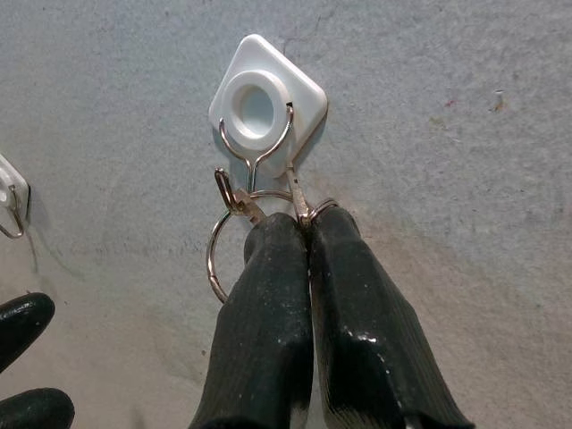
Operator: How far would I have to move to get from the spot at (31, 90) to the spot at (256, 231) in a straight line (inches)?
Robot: Around 7.4 inches.
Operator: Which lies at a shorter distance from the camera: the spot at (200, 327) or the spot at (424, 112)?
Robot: The spot at (424, 112).
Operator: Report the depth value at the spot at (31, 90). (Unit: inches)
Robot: Around 8.0 inches.
